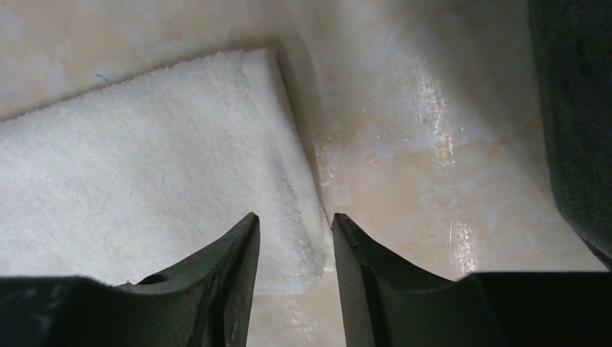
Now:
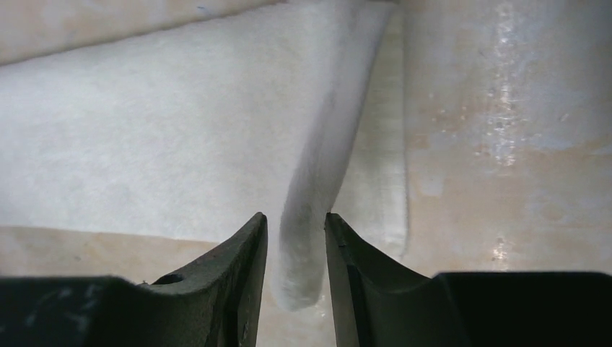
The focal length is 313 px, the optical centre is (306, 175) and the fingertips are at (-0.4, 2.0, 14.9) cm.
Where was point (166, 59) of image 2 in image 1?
[71, 127]
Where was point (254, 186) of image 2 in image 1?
[185, 229]
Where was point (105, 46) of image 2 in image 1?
[8, 123]
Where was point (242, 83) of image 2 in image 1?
[152, 138]
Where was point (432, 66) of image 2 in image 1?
[313, 97]
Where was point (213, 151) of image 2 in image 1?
[139, 203]
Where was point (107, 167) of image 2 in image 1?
[34, 240]
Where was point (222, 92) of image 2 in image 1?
[135, 149]
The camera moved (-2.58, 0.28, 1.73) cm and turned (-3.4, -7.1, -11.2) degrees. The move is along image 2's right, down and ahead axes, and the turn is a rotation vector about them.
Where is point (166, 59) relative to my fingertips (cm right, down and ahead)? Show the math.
In image 1: (71, 127)
Lens distortion: small
Corrected for the turn = (71, 127) rotated by (3.4, 7.1, 11.2) degrees = (138, 74)
Shift in x = 138 - 166 = -28 px
Pixels from centre = 138 - 306 = -168 px
Depth = (focal length × move right - pixels from centre × move ahead) / shift = (313 × (-2.58) - (-168) × 1.73) / (-28) = (-807.54 - (-290.64)) / (-28) = -516.9 / (-28) = 18.5 cm
Right of the camera = (x - centre x) × depth / focal length = (166 - 306) × 18.5 / 313 = -8.3 cm
Down from the camera = (y - centre y) × depth / focal length = (59 - 175) × 18.5 / 313 = -6.9 cm
Offset = (right, down, depth) - fingertips = (-8.3, -6.9, 18.5) - (-0.4, 2.0, 14.9) = (-7.9, -8.9, 3.6) cm
Between the fingers? no
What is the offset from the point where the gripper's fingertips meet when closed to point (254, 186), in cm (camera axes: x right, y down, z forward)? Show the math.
In image 1: (185, 229)
Lens distortion: small
Corrected for the turn = (185, 229) rotated by (3.4, 7.1, 11.2) degrees = (222, 189)
Shift in x = 222 - 254 = -32 px
Pixels from centre = 222 - 306 = -84 px
Depth = (focal length × move right - pixels from centre × move ahead) / shift = (313 × (-2.58) - (-84) × 1.73) / (-32) = (-807.54 - (-145.32)) / (-32) = -662.22 / (-32) = 20.7 cm
Right of the camera = (x - centre x) × depth / focal length = (254 - 306) × 20.7 / 313 = -3.4 cm
Down from the camera = (y - centre y) × depth / focal length = (186 - 175) × 20.7 / 313 = 0.7 cm
Offset = (right, down, depth) - fingertips = (-3.4, 0.7, 20.7) - (-0.4, 2.0, 14.9) = (-3.0, -1.3, 5.8) cm
Between the fingers? no
